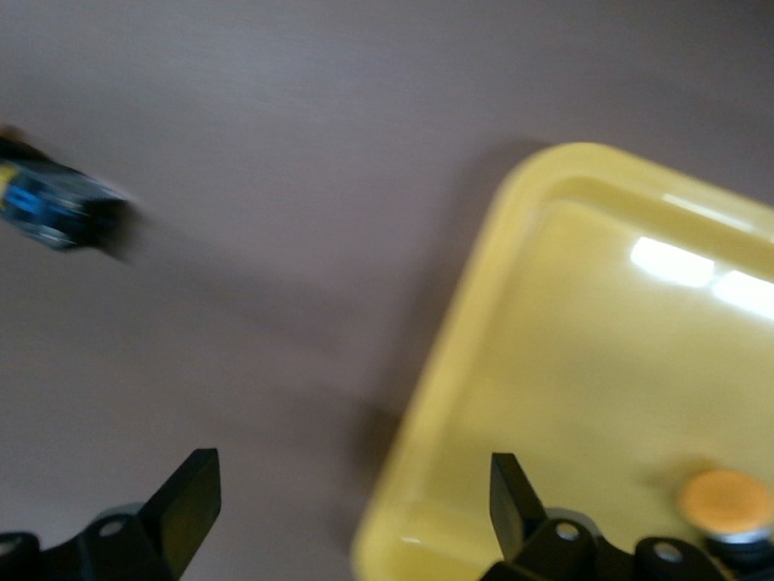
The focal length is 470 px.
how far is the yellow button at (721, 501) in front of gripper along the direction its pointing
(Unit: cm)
7.4 centimeters
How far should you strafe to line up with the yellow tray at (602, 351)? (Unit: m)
Right 0.127 meters
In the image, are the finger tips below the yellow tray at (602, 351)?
Yes
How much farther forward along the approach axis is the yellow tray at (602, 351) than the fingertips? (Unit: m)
0.090 meters
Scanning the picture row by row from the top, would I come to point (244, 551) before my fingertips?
No
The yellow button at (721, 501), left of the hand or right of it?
Right
